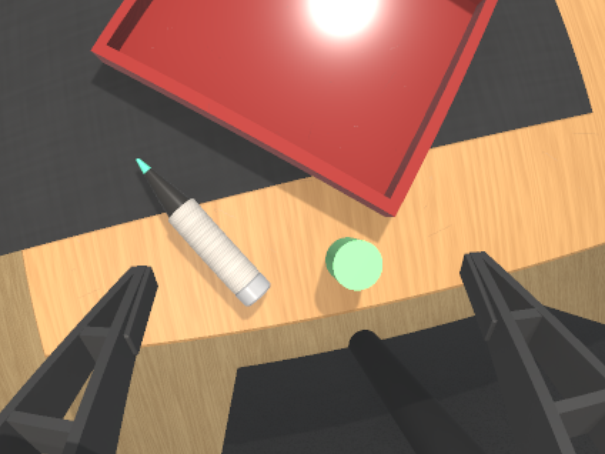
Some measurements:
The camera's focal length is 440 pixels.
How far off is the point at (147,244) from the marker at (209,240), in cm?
4.2cm
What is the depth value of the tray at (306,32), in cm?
I'd say 23.0cm.
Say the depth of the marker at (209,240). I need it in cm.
Estimated at 21.5cm.
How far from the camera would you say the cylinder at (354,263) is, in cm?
The cylinder at (354,263) sits about 21.1cm away.
